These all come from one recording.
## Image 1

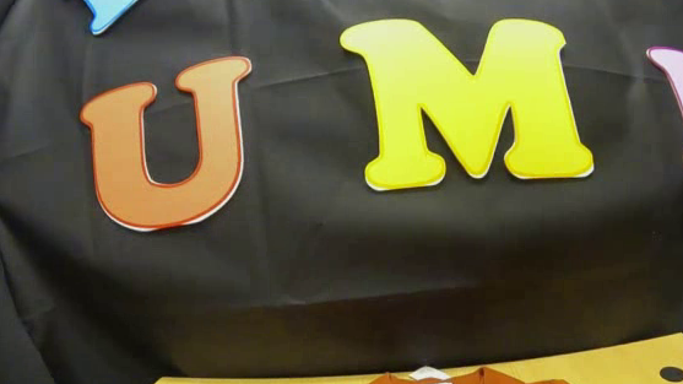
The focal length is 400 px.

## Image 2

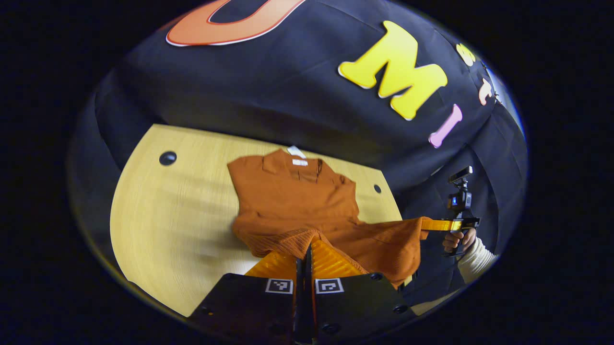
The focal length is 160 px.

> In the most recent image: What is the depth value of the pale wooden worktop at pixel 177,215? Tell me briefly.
Around 25.8 cm.
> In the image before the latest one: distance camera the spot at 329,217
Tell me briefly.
About 55.0 cm.
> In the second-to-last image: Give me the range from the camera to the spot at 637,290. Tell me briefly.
The depth is 52.0 cm.
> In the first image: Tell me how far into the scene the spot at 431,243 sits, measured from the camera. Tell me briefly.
It's roughly 53.8 cm from the lens.
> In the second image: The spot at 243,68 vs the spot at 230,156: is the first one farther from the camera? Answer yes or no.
No
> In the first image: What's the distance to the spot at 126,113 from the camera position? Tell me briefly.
59.4 cm or so.
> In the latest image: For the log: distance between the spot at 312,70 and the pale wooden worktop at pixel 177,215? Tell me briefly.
47.7 cm or so.
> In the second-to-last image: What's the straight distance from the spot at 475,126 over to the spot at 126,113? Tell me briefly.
About 54.9 cm.
